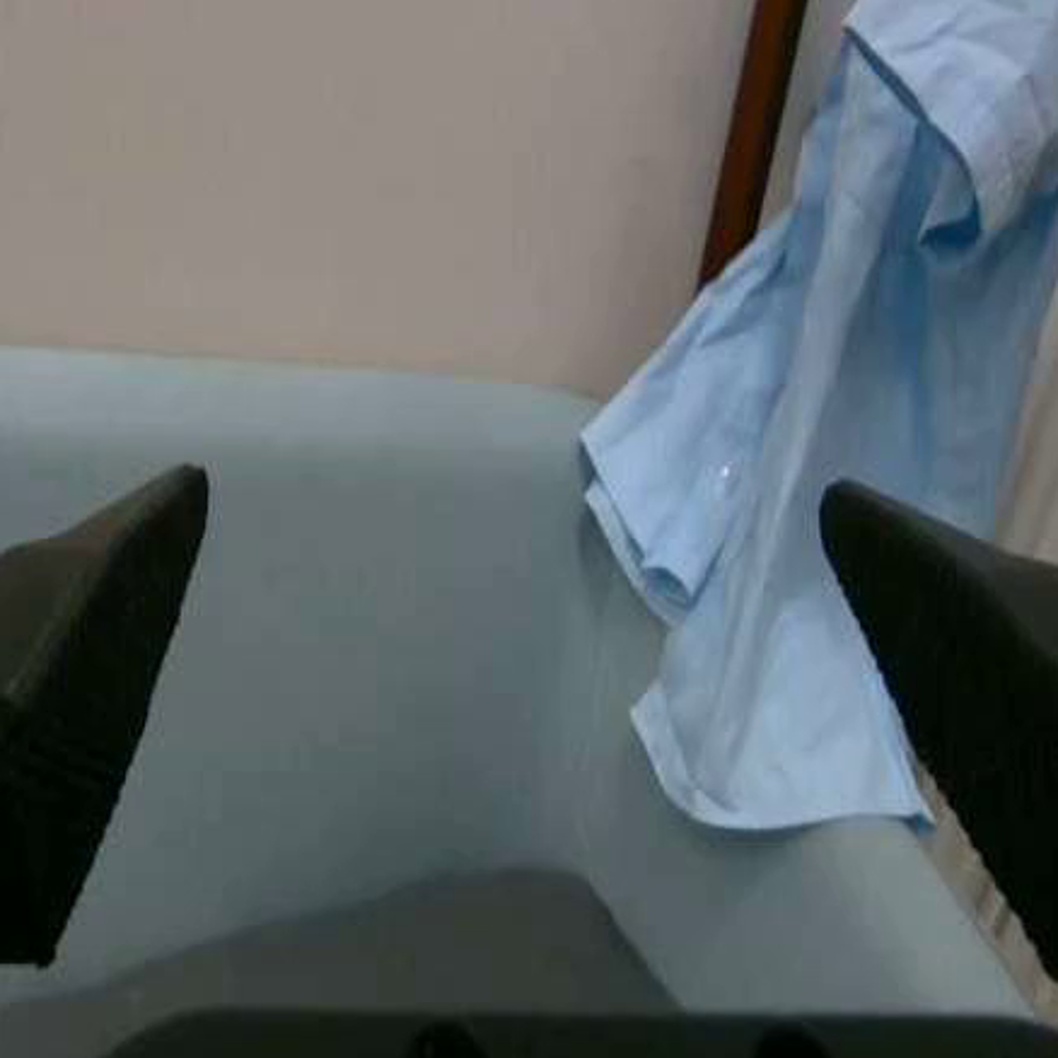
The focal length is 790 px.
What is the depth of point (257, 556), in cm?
64.1
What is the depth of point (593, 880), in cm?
82.5
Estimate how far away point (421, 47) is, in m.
0.705
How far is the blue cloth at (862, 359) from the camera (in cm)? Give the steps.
Actual span ≈ 28.2 cm
Edge pixels: (686, 316), (1019, 398)
Span in the image = √((1019 - 686)² + (398 - 316)²) = 343 px
Distance from the camera = focal length · actual span / span in the image = 790 · 28.2 / 343 = 65.0 cm
